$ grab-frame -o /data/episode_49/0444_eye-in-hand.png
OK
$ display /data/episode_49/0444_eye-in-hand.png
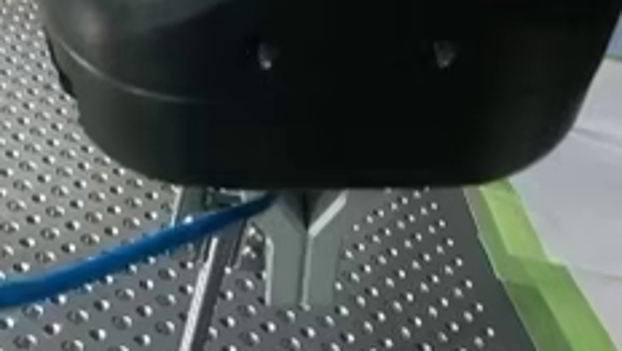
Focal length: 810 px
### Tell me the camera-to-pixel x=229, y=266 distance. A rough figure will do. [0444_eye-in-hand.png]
39 centimeters.

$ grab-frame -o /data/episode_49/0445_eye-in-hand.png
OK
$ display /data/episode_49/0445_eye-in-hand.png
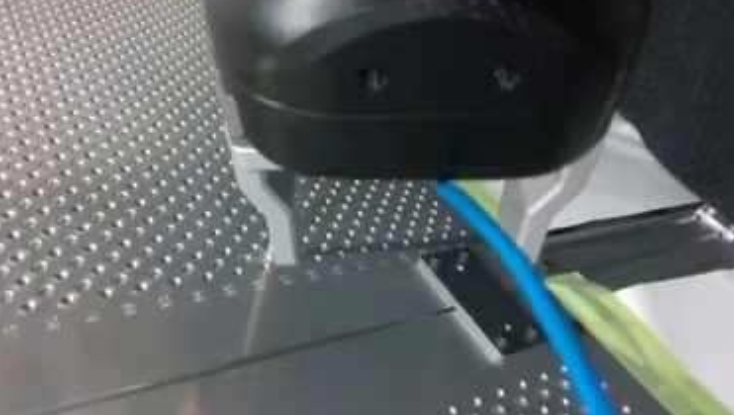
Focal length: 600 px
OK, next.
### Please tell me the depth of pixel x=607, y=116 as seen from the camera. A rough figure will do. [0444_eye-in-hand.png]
79 centimeters.

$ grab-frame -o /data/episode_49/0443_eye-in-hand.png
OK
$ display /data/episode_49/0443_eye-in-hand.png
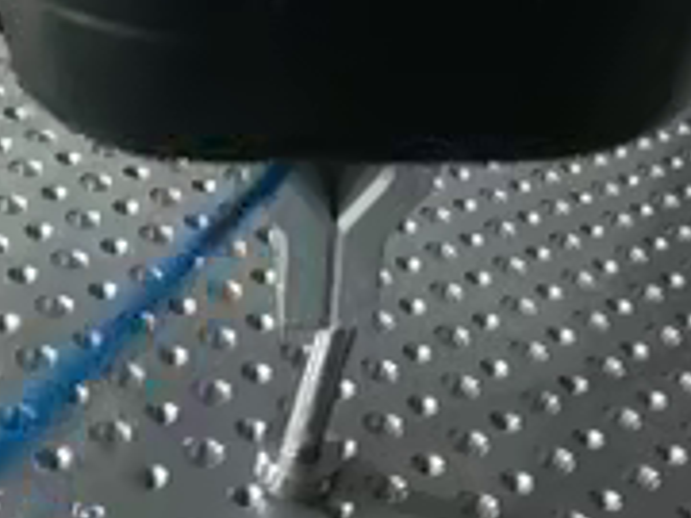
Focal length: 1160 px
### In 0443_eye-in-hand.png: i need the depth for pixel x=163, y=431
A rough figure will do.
25 centimeters.

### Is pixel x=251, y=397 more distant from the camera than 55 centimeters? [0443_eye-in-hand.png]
No.

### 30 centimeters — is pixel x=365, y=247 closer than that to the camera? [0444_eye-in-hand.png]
No.

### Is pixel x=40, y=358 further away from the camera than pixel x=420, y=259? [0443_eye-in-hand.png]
No.

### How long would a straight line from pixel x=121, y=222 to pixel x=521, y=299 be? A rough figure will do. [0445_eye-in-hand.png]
29 centimeters.

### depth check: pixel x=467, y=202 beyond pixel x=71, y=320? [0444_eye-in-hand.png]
Yes.

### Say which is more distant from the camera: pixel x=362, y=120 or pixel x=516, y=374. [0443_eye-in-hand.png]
Pixel x=516, y=374.

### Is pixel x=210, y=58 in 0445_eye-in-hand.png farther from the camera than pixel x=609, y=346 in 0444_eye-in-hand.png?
Yes.

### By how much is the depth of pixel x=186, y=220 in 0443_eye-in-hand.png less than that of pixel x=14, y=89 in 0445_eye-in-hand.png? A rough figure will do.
16 centimeters.

